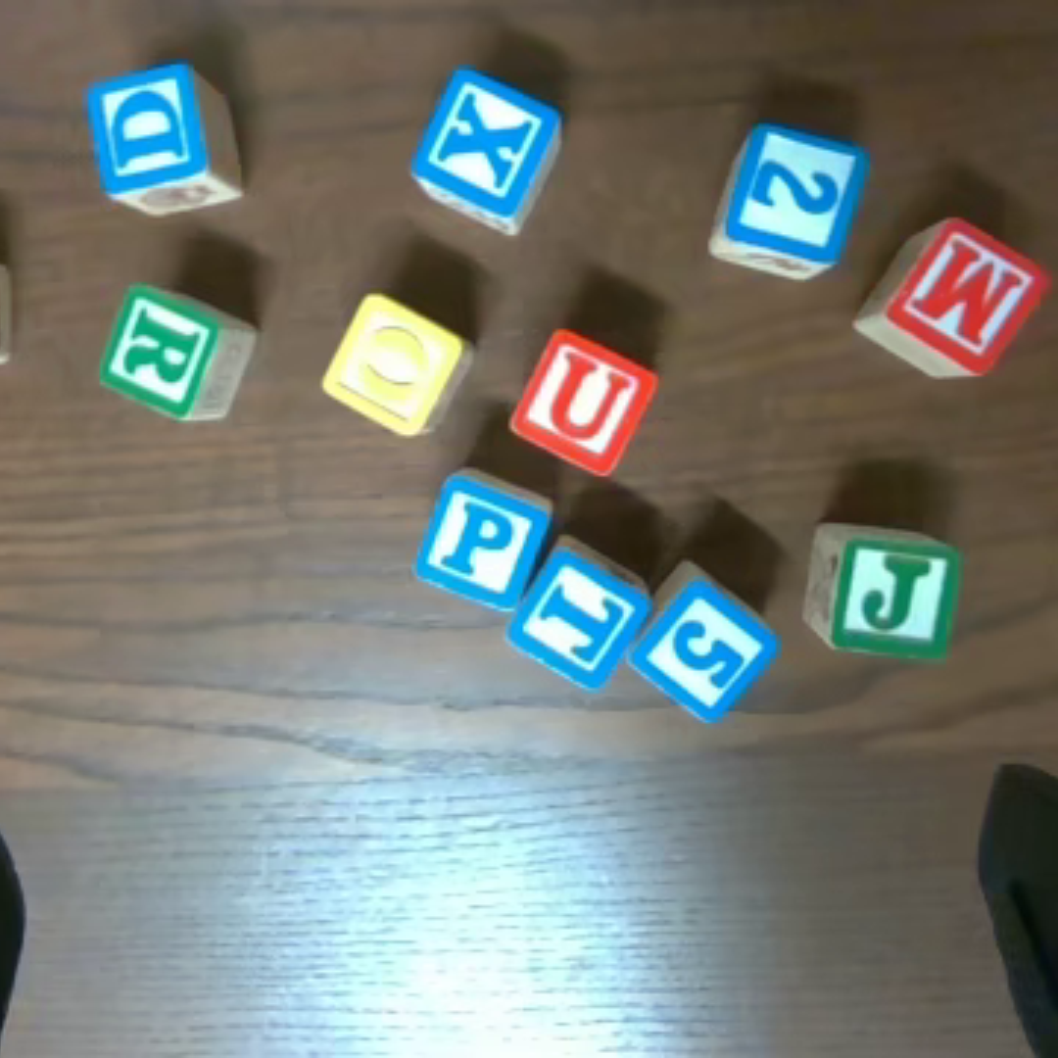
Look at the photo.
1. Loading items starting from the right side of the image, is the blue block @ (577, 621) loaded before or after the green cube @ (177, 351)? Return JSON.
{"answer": "before"}
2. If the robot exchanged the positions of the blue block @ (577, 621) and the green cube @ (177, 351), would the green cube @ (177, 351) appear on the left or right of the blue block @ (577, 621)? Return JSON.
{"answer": "right"}
